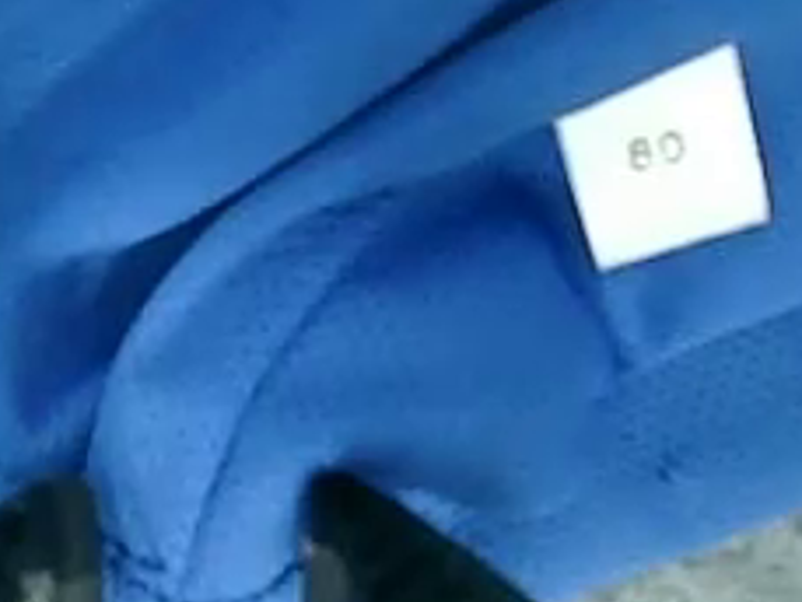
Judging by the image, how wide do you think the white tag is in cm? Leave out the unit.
1.5
